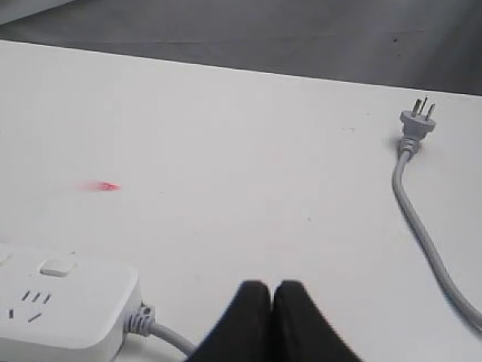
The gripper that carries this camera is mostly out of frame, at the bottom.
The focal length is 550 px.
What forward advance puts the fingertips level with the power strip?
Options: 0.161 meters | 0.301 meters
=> 0.161 meters
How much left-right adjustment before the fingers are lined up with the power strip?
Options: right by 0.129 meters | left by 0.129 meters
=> left by 0.129 meters
